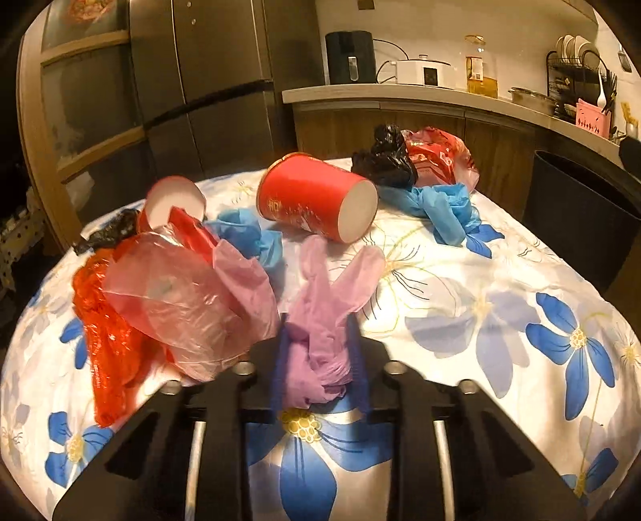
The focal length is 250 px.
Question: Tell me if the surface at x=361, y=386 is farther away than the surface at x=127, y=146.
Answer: No.

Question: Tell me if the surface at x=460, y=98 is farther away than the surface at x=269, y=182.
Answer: Yes.

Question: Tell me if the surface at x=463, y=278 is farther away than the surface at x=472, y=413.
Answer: Yes.

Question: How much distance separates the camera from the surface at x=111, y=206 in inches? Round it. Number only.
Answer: 34

